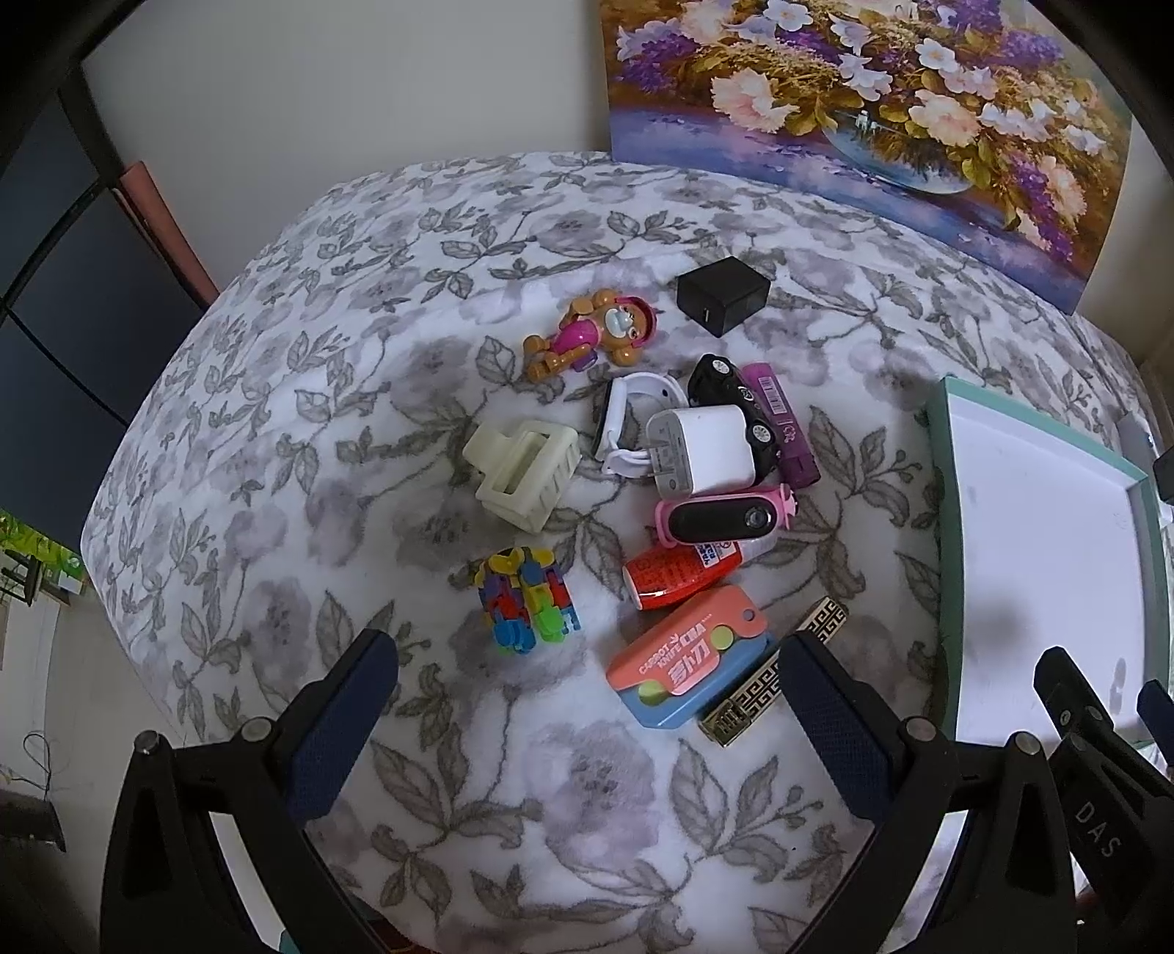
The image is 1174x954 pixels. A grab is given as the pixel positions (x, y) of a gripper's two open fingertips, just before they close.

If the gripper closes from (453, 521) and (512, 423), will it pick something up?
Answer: Yes

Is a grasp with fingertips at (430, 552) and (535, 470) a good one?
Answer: No

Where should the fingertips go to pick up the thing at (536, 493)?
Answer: [[475, 515], [582, 439]]

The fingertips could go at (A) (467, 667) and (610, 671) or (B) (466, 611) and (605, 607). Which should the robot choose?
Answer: B

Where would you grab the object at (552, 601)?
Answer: [[474, 625], [591, 578]]

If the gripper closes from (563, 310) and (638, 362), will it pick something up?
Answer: Yes

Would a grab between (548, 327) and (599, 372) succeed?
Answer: Yes

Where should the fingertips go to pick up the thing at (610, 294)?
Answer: [[531, 332], [677, 342]]

